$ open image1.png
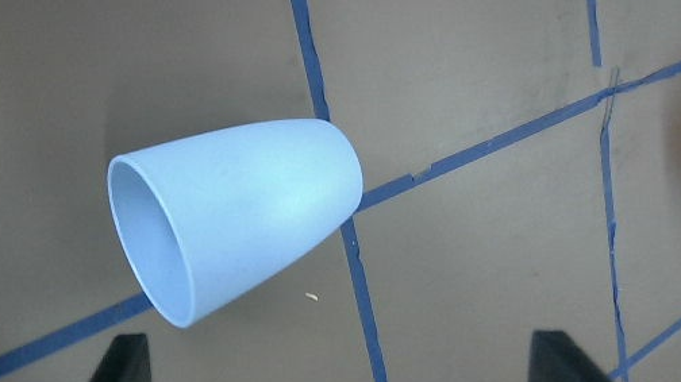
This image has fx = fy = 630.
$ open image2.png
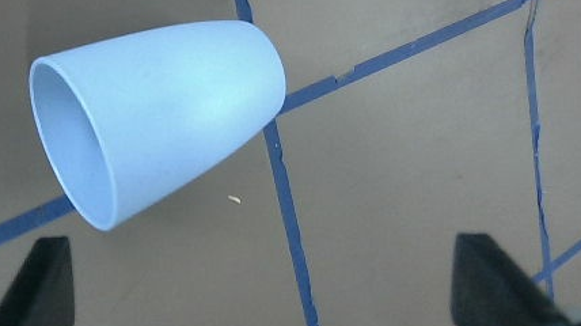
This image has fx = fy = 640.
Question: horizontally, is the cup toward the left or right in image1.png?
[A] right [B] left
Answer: [B]

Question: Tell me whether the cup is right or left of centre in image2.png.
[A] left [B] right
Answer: [A]

